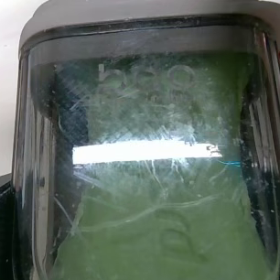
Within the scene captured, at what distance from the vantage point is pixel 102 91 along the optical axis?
0.080m

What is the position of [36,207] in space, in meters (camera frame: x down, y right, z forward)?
(0.014, -0.022, 0.074)

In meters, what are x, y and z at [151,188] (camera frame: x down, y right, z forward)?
(0.010, 0.002, 0.073)

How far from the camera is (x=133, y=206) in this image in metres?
0.072

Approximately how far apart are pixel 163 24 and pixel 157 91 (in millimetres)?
16

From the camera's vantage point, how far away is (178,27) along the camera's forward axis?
82mm

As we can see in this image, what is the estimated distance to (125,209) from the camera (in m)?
0.072

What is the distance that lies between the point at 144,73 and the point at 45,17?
27mm

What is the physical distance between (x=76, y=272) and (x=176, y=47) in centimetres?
5.2

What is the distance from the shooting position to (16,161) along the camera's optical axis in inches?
3.17

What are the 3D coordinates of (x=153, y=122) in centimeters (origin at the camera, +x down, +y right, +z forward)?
(-0.4, 0.3, 7.8)

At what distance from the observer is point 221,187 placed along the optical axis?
0.239 feet

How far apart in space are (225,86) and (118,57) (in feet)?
0.080

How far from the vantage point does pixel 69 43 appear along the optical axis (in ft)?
0.271

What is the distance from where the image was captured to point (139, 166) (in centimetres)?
7.5

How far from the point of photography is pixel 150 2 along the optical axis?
0.083 meters

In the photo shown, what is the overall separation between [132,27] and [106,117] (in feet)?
0.070

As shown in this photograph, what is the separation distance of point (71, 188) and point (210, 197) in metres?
0.028
